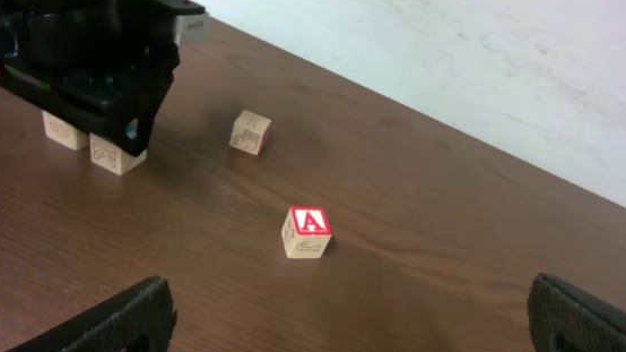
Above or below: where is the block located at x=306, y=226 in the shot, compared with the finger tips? In the shot, the block located at x=306, y=226 is above the finger tips.
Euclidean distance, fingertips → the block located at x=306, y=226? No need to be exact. 8 in from the fingertips.
